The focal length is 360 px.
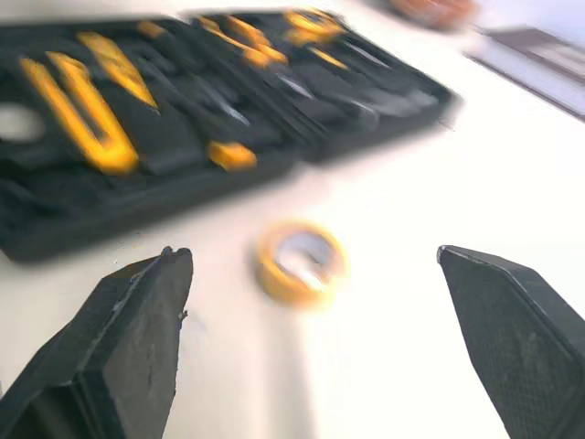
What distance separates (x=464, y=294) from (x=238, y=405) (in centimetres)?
10.6

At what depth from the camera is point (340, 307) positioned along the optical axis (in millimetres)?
191

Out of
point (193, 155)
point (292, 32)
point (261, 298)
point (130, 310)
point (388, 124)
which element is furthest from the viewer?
point (292, 32)

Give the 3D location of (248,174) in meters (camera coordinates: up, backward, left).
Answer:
(0.027, -0.217, 0.027)

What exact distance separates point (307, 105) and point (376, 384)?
0.668ft

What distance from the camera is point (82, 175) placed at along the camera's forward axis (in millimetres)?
202

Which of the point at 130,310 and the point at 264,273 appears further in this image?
the point at 264,273

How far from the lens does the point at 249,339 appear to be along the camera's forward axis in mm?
170

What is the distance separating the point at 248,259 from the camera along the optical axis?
202mm

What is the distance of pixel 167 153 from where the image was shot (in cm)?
22.5

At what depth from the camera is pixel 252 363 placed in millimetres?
162

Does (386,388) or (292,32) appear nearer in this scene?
(386,388)

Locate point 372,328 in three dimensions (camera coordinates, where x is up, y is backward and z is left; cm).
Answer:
(-5.6, -18.6, -4.1)

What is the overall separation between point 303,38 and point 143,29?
15.8cm

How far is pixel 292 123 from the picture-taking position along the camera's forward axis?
0.264 meters

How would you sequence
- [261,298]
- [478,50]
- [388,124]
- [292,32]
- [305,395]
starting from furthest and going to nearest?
[478,50]
[292,32]
[388,124]
[261,298]
[305,395]

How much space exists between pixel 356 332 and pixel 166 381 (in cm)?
12.4

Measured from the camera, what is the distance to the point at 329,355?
0.563 feet

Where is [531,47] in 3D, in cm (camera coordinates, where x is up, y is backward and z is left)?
(24.3, -50.2, -33.6)

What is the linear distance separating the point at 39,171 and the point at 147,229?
6.7 cm

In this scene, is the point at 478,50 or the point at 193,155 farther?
the point at 478,50

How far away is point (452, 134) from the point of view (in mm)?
350

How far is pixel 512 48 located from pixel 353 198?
0.425m
